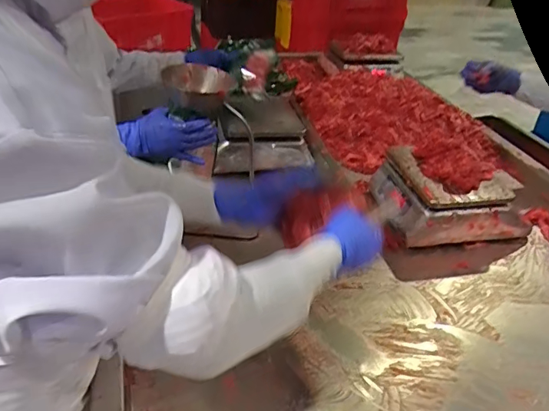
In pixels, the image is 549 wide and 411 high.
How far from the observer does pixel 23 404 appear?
1.637ft

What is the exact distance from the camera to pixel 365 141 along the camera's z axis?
1.24m

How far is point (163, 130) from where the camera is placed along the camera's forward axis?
85.0 cm

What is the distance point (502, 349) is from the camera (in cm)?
75.6

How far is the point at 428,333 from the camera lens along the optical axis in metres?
0.77

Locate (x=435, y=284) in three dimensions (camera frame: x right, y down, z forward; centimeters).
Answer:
(29.4, 14.3, 88.3)

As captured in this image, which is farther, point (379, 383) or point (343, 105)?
point (343, 105)

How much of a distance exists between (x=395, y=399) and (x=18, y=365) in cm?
47.4

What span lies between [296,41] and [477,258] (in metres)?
1.50

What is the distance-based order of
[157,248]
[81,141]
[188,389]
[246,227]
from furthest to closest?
[246,227]
[188,389]
[157,248]
[81,141]

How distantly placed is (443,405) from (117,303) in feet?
1.73

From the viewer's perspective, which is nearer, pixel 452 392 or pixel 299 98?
pixel 452 392

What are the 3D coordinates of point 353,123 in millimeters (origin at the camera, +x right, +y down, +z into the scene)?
(210, -217, 1285)

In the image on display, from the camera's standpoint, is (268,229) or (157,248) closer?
(157,248)

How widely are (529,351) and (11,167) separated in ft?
2.51

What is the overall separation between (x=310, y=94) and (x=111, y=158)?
3.540 feet

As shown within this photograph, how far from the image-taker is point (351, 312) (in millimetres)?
787

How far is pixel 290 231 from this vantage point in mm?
695

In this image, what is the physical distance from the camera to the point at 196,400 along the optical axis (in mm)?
615

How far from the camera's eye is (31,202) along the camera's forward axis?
320 millimetres

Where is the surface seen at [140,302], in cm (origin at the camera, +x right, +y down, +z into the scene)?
(-10.0, 7.2, 36.2)

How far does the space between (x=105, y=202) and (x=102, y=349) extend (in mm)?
130

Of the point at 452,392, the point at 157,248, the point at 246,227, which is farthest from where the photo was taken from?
the point at 246,227
